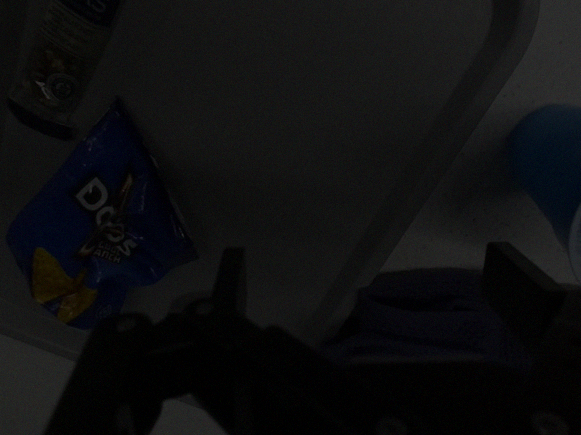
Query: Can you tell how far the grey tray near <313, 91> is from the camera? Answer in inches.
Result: 11.4
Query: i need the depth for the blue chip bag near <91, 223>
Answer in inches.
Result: 11.2
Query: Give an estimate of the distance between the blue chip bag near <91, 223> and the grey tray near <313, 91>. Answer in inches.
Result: 6.6
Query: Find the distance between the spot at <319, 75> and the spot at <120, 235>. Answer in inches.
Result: 6.6
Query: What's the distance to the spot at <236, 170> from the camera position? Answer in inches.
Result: 12.4
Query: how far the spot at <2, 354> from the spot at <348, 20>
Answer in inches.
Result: 16.1
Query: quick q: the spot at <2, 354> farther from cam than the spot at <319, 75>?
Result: yep
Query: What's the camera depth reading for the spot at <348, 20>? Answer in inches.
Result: 10.7
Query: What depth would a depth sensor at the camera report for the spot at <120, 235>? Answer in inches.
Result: 11.4
